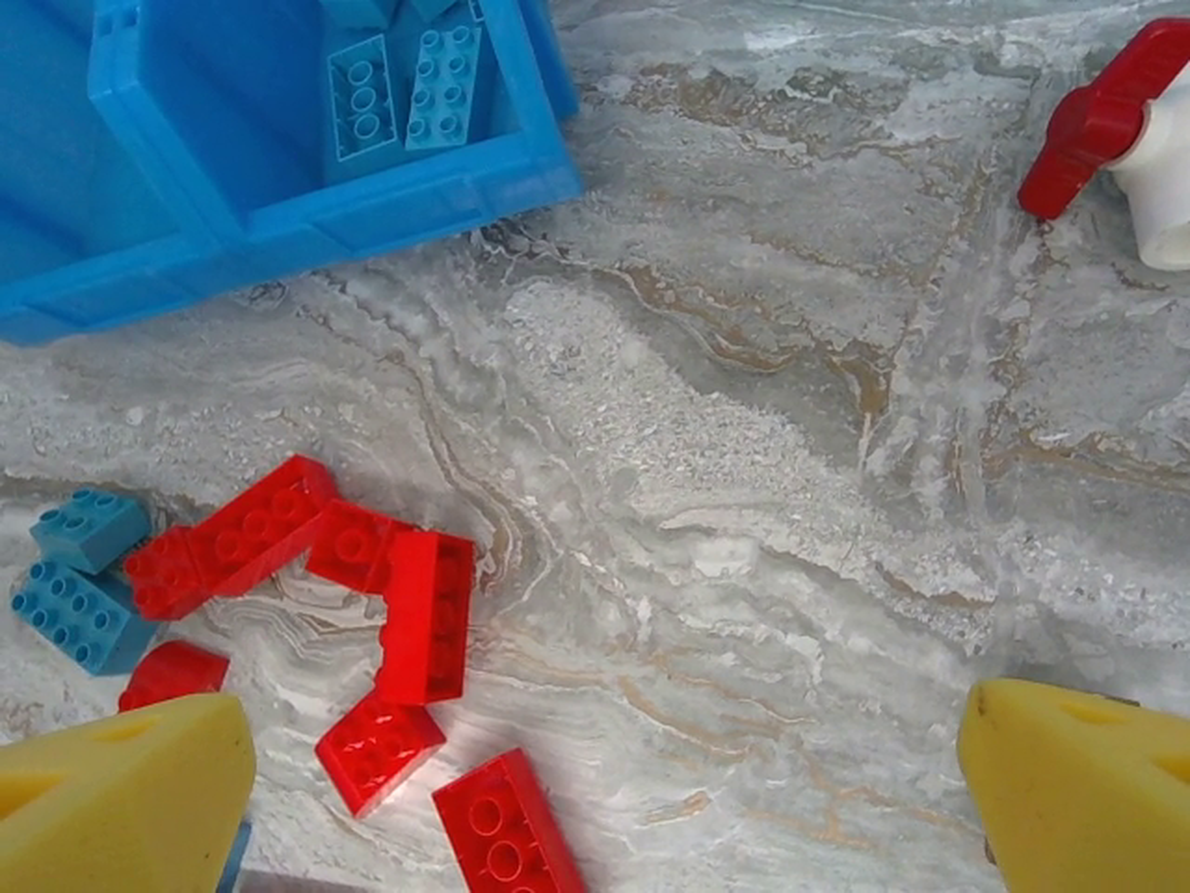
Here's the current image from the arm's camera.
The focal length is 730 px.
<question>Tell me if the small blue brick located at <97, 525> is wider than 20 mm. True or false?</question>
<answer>True</answer>
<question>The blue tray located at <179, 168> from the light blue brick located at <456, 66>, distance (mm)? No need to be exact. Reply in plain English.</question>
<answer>It's about 131 mm.</answer>
